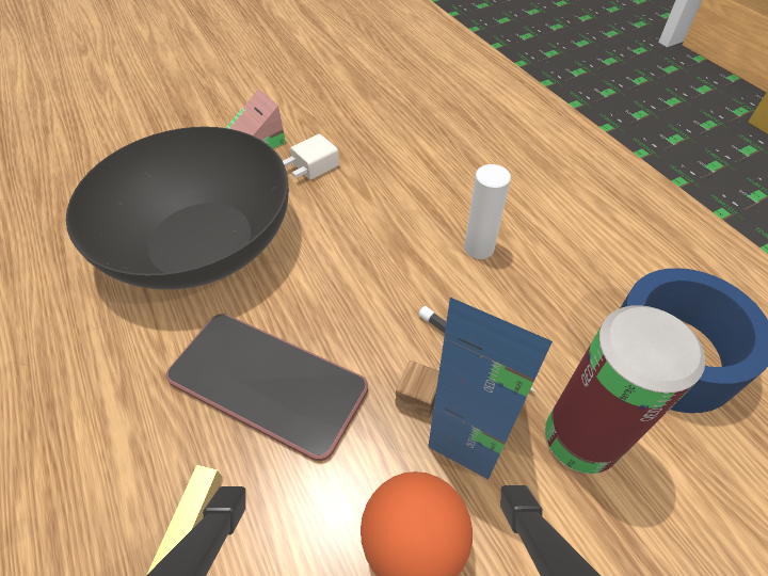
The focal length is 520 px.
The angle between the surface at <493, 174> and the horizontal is 0 degrees.
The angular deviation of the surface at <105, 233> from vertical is 42 degrees.
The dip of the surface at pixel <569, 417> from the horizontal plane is 90 degrees.
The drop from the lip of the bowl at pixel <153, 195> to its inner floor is 59 mm.
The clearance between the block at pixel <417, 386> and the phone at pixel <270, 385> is 24 mm.
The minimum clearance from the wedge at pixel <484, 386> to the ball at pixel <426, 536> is 28 mm.
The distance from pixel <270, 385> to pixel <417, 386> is 114 mm.
